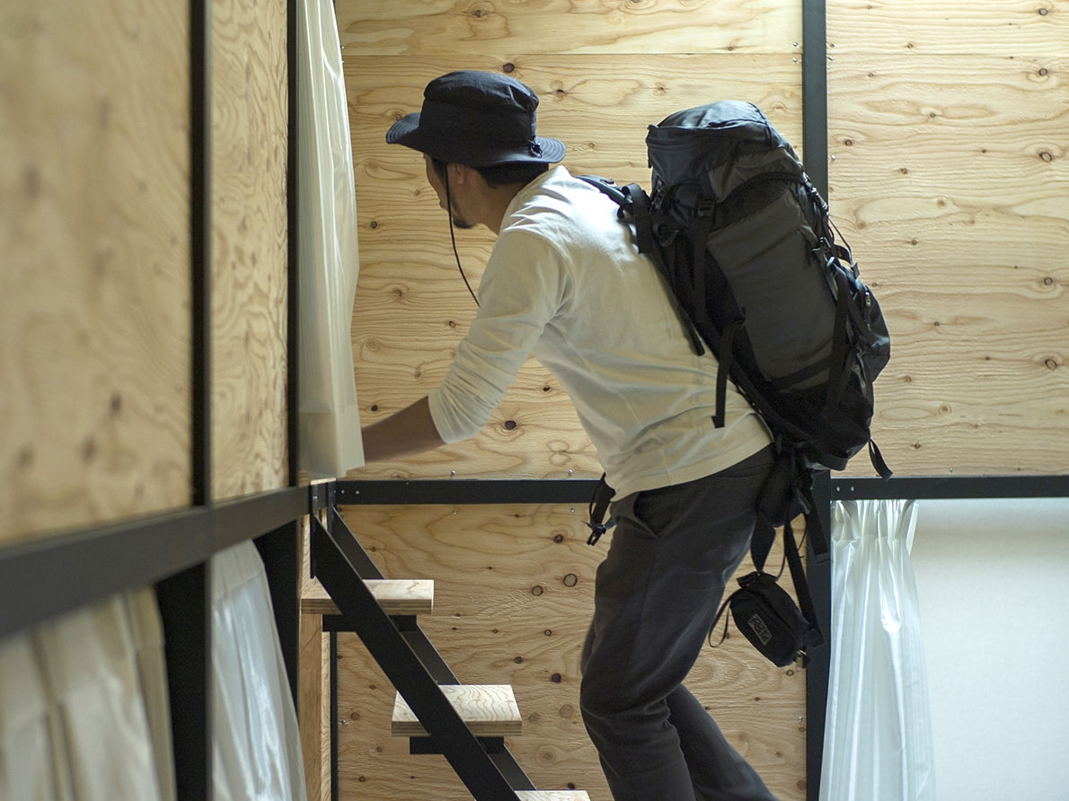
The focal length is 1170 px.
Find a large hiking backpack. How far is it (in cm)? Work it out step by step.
Position in the image: (762, 311)
Edge pixels: (708, 106), (821, 639)
Size in the image = √((821 - 708)² + (639 - 106)²) = 545 px
Real size ≈ 107.2 cm
Depth = focal length × real size / size in the image = 1170 × 107.2 / 545 = 230.1 cm
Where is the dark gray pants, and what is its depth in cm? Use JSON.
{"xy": [652, 690], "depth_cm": 226.0}
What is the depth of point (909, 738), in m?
3.370
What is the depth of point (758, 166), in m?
2.297
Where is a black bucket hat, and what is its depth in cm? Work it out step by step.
Position in the image: (476, 122)
Edge pixels: (395, 122), (561, 144)
Size in the image = √((561 - 395)² + (144 - 122)²) = 167 px
Real size ≈ 33.9 cm
Depth = focal length × real size / size in the image = 1170 × 33.9 / 167 = 237.5 cm
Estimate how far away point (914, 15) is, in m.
3.474
